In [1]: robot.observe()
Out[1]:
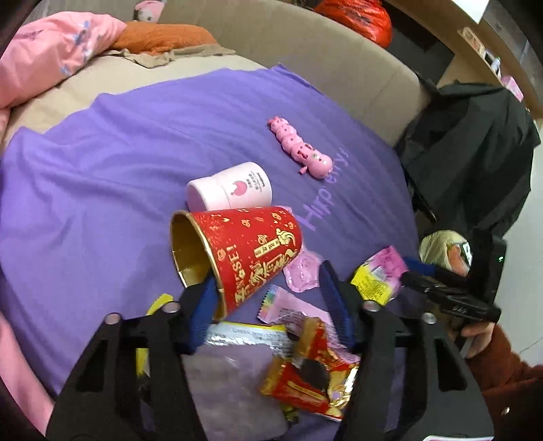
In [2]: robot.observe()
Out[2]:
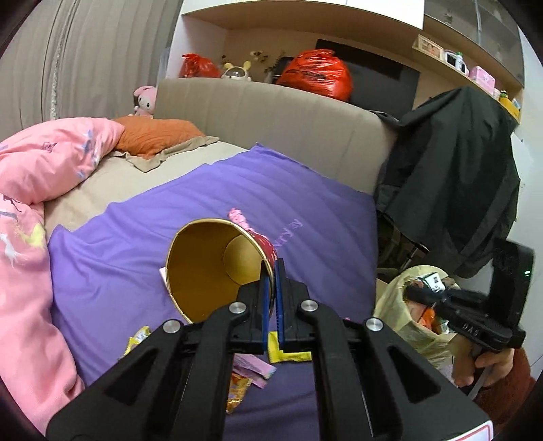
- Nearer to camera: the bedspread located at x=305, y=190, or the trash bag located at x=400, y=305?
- Of the trash bag located at x=400, y=305 and the bedspread located at x=305, y=190, the one nearer the lens is the trash bag.
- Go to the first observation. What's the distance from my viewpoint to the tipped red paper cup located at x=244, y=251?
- The tipped red paper cup located at x=244, y=251 appears at a camera distance of 11.4 centimetres.
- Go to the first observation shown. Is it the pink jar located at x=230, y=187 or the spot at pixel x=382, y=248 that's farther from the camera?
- Checking the pink jar located at x=230, y=187 against the spot at pixel x=382, y=248, the farther from the camera turns out to be the spot at pixel x=382, y=248.
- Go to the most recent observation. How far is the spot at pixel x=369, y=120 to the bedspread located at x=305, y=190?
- The real-world distance between the spot at pixel x=369, y=120 and the bedspread located at x=305, y=190 is approximately 41.9 centimetres.
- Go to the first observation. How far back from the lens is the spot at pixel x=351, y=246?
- The spot at pixel x=351, y=246 has a depth from the camera of 23.5 centimetres.
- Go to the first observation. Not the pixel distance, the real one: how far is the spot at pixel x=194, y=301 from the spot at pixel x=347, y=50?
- The spot at pixel x=194, y=301 and the spot at pixel x=347, y=50 sit about 89.0 centimetres from each other.
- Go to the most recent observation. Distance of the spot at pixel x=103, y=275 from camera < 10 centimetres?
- no
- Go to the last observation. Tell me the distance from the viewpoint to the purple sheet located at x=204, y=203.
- The range from the camera to the purple sheet located at x=204, y=203 is 50.7 centimetres.
